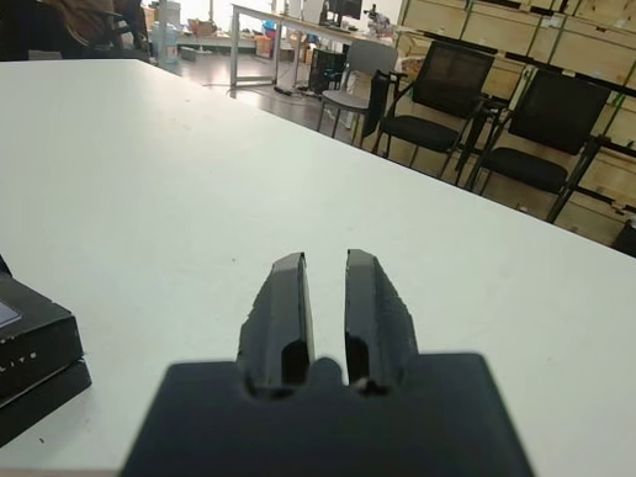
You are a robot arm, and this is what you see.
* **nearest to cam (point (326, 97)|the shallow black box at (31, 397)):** The shallow black box at (31, 397)
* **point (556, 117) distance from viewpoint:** 2.08 m
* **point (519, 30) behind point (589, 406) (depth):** 2.14 m
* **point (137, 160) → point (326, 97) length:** 2.20 m
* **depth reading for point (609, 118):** 2.04 m
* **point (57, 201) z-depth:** 0.35 m
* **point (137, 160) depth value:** 0.46 m
